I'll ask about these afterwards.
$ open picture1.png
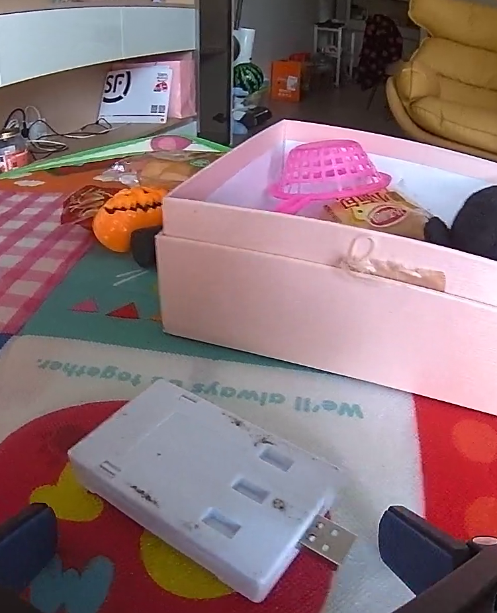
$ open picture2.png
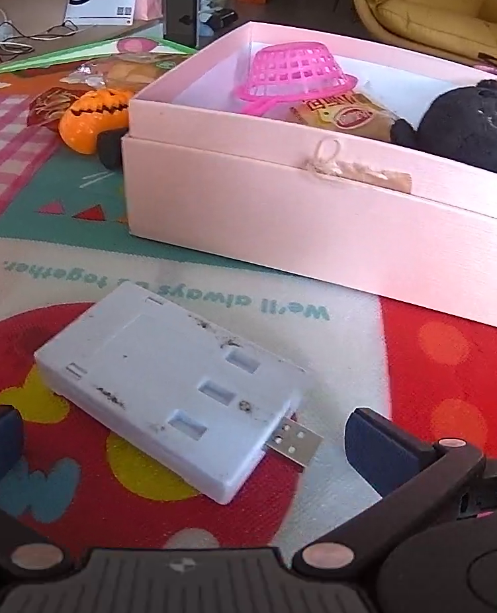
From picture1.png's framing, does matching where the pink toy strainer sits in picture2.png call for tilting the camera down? yes
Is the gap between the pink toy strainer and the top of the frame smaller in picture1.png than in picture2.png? no
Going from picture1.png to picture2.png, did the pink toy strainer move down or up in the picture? up
